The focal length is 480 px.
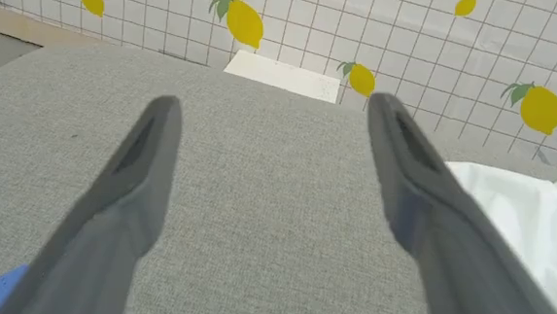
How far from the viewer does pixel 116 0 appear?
98.2 centimetres

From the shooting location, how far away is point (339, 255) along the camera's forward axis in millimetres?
303

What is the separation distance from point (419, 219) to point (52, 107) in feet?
1.09

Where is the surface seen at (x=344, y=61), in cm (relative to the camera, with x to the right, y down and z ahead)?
(13.4, -19.4, 96.0)

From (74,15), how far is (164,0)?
9.12 inches

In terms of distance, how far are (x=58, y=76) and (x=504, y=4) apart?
0.76 meters

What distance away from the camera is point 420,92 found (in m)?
0.97

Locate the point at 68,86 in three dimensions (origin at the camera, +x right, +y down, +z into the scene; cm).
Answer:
(-17.9, -6.0, 39.6)

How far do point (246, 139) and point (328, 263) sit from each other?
12.7 cm

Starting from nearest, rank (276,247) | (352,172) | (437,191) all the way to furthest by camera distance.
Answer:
1. (437,191)
2. (276,247)
3. (352,172)

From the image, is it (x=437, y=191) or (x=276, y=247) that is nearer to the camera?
(x=437, y=191)

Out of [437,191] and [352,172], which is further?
[352,172]

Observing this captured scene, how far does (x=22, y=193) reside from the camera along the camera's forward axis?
28.9 centimetres

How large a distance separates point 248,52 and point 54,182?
28.88 inches

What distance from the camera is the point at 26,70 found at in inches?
15.75

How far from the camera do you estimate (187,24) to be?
38.70 inches

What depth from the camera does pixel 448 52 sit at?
0.91 m

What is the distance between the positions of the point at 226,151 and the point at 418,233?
10.60 inches

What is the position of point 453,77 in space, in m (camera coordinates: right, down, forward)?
(0.340, -0.156, 0.933)

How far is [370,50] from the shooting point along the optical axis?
935 millimetres

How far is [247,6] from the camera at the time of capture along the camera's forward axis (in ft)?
3.05

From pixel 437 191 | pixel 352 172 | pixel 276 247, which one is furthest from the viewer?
pixel 352 172

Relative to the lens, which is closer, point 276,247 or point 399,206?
point 399,206
